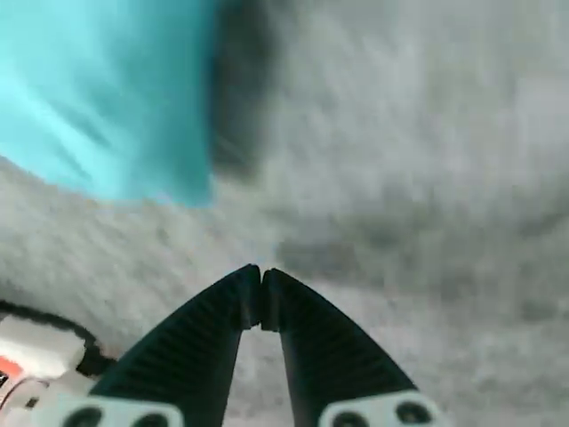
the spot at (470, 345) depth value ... 12.5 cm
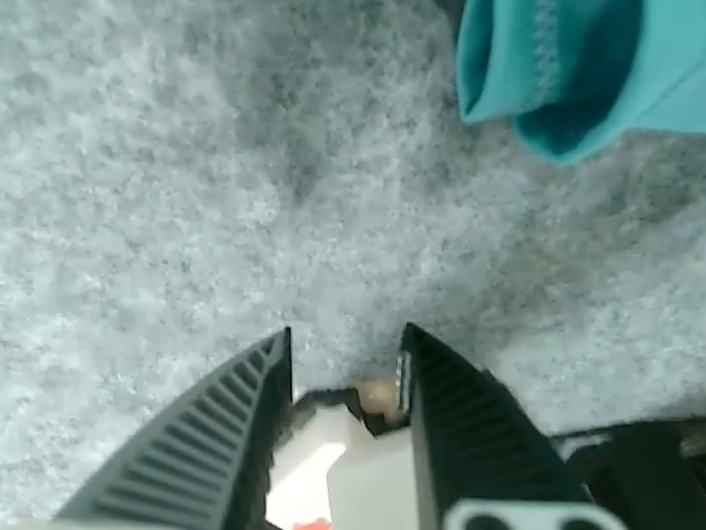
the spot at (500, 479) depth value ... 8.6 cm
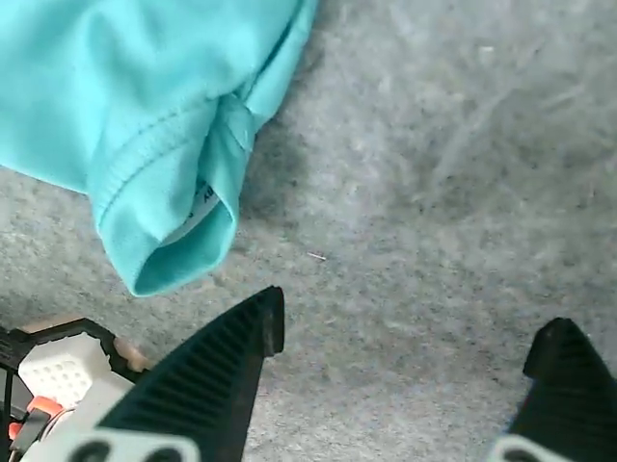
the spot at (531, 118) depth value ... 11.9 cm
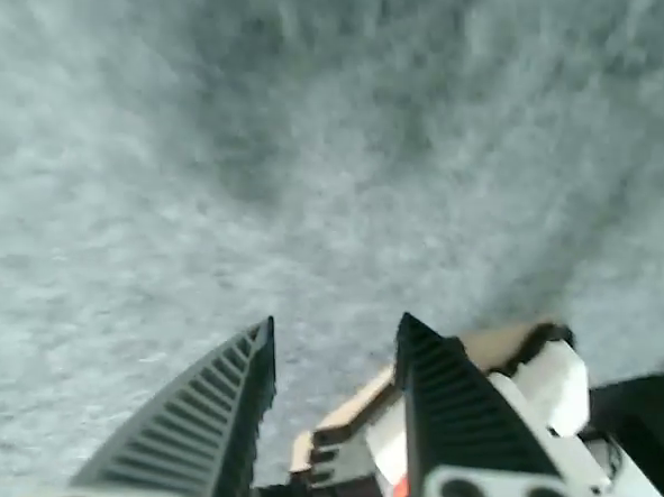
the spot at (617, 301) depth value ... 22.5 cm
